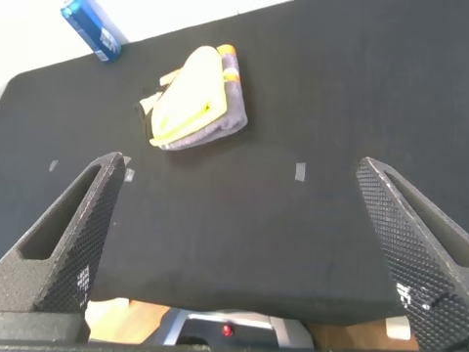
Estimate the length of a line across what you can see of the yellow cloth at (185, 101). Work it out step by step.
Physical size ≈ 15.1 cm
Edge pixels: (152, 129), (222, 71)
Size in the image = √((222 - 152)² + (129 - 71)²) = 91 px
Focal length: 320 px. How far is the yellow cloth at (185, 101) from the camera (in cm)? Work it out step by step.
Depth = focal length × physical size / size in the image = 320 × 15.1 / 91 = 53.1 cm
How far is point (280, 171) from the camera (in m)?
0.486
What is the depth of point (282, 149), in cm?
50.4
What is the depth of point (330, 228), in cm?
41.7
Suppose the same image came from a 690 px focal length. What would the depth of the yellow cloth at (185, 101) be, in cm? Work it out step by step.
Depth = focal length × physical size / size in the image = 690 × 15.1 / 91 = 114.5 cm
